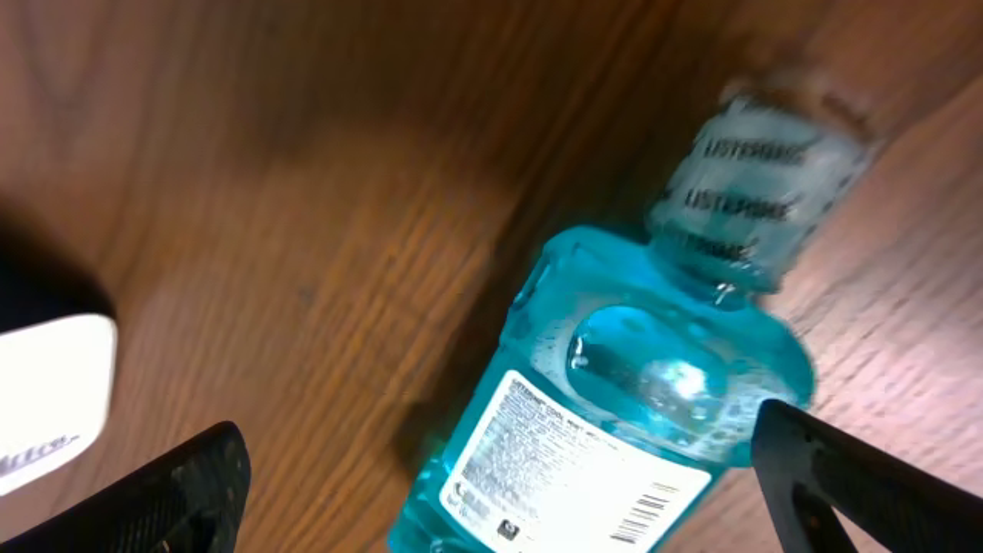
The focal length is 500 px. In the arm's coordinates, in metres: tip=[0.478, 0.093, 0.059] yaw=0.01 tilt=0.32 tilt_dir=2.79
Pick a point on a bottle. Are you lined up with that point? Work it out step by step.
Bottle: at (642, 358)
Spot straight below the gripper: (529, 367)
Error right in the image: about 0.027 m
Error up in the image: about 0.009 m
Image right, in the arm's axes = (cos(yaw), sin(yaw)) = (cos(0.01), sin(0.01)) = (1.000, 0.010)
Image up, in the arm's axes = (-sin(yaw), cos(yaw)) = (-0.010, 1.000)
Move = error right * image right + error up * image up = 0.027 * (1.000, 0.010) + 0.009 * (-0.010, 1.000) = (0.027, 0.009) m
Goal = tip + move = (0.478, 0.093) + (0.027, 0.009) = (0.505, 0.102) m
Length of the move = sqrt(0.027^2 + 0.009^2) = 0.028 m
Lined up (within 0.02 m)? 0.028 >= 0.02, so no
